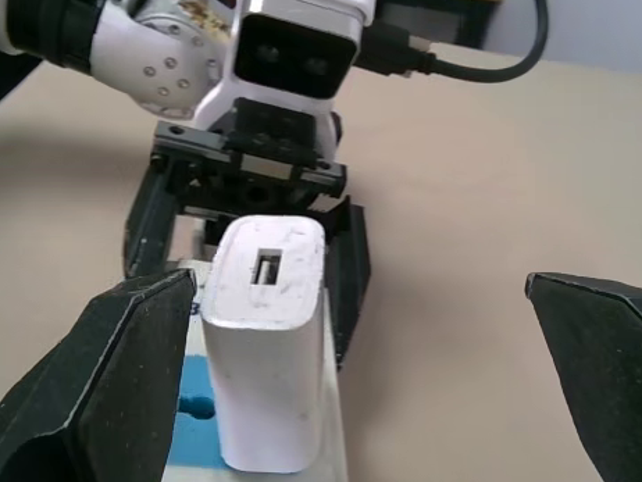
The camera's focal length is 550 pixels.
Q: What's the distance to point x=330, y=56 from the camera position? Use millimeters. Number only.
A: 185
Q: Pick the nearer of point x=296, y=90 and point x=275, y=331.
A: point x=275, y=331
Q: depth from camera for point x=117, y=307
Use millimeters. Number only.
A: 74
Q: What distance separates point x=211, y=28 from the camera? Use millimeters. Number only.
A: 269
Q: Point x=166, y=372: less than 45 mm from camera?
A: No
Q: Estimate how far point x=166, y=372 lies from point x=117, y=307 in the physical scene. Use millimeters. Number only.
A: 18
